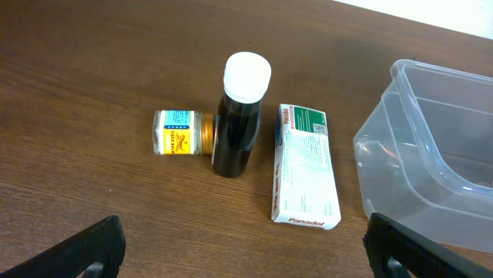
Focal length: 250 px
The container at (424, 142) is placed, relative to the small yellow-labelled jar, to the right in this shot.
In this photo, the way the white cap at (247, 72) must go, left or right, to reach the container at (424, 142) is right.
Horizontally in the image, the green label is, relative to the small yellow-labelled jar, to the right.
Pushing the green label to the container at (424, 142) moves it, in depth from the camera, closer
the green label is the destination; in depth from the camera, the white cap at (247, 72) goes farther
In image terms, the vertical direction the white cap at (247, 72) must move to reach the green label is down.
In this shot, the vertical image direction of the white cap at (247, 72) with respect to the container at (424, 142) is up.
